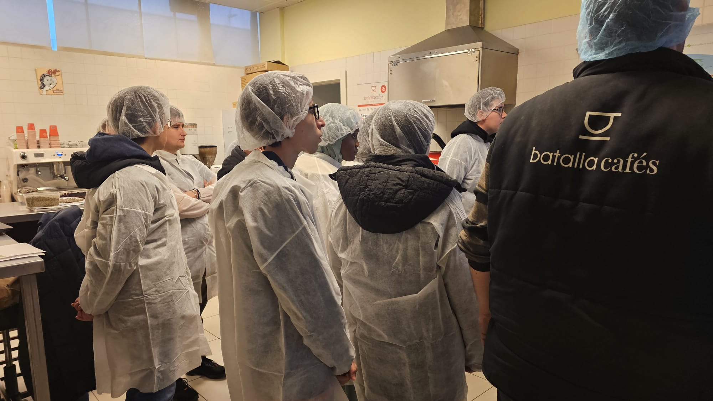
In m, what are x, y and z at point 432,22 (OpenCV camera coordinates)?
(0.85, -1.99, 4.72)

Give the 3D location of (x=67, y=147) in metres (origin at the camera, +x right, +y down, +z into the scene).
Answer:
(-3.13, -0.57, 4.56)

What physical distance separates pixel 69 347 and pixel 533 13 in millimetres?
4276

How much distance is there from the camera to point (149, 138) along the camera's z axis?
1975 millimetres

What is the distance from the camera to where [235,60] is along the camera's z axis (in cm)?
663

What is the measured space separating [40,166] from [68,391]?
10.3 ft

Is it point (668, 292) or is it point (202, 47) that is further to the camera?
point (202, 47)

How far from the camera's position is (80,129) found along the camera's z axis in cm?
529

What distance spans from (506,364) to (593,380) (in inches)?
7.5

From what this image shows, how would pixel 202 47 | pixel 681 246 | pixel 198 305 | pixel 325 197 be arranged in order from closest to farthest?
pixel 681 246
pixel 198 305
pixel 325 197
pixel 202 47

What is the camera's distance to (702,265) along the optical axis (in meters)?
0.75

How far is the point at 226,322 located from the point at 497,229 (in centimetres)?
85

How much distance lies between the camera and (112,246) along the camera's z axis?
1571 millimetres

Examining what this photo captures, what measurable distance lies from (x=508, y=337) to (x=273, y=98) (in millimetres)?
949

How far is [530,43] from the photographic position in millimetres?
3945

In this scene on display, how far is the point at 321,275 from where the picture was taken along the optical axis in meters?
1.21

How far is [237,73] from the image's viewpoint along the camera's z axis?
21.8ft

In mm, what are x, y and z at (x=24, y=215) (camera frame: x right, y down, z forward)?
(-2455, 112, 3117)

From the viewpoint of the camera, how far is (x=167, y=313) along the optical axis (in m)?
1.75

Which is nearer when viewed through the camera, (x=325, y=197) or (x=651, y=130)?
(x=651, y=130)

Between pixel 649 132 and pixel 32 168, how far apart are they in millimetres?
4951

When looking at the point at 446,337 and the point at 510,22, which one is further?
the point at 510,22

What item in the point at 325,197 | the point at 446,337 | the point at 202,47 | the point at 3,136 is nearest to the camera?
the point at 446,337
